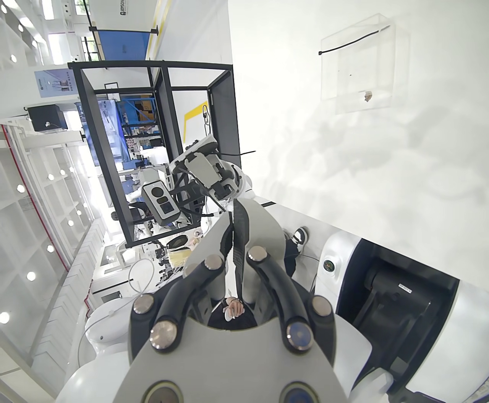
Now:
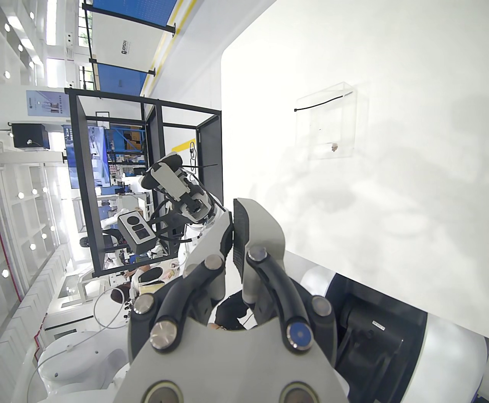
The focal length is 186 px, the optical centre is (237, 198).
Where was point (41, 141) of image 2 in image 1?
[59, 122]
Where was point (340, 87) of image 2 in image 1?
[375, 21]
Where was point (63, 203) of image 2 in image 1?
[90, 180]
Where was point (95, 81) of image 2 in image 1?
[99, 51]
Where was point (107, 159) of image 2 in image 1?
[123, 133]
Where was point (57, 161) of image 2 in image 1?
[77, 140]
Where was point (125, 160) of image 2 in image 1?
[140, 132]
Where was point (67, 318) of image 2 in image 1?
[110, 282]
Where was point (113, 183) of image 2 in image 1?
[133, 157]
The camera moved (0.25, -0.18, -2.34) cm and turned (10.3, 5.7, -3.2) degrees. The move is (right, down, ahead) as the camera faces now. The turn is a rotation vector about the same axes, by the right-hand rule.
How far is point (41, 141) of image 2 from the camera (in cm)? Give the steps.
In image 1: (59, 122)
Lens distortion: too large to triangulate
Depth ~ 328.4 cm
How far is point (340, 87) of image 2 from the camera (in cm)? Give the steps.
In image 1: (375, 21)
Lens distortion: too large to triangulate
Depth ~ 32.0 cm
